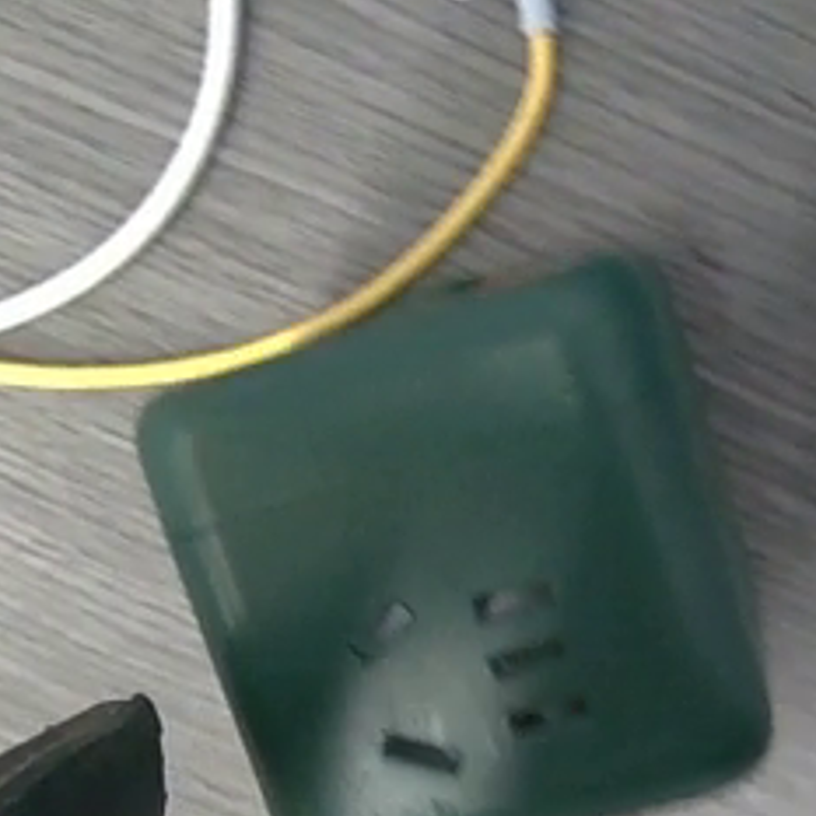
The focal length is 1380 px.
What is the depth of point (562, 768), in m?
0.143
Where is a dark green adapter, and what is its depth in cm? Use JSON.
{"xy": [457, 548], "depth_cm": 13.8}
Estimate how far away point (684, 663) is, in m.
0.140
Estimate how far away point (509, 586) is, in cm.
13.9
